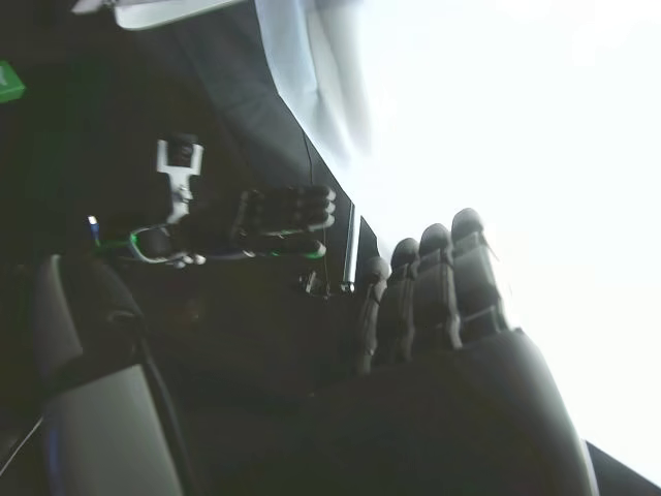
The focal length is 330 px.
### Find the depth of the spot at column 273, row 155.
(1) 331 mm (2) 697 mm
2

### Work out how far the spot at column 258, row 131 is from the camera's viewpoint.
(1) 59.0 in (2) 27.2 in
2

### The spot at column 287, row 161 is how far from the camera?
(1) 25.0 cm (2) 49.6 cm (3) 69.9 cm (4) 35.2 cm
3

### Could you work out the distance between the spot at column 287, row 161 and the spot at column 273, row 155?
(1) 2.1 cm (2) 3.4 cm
2

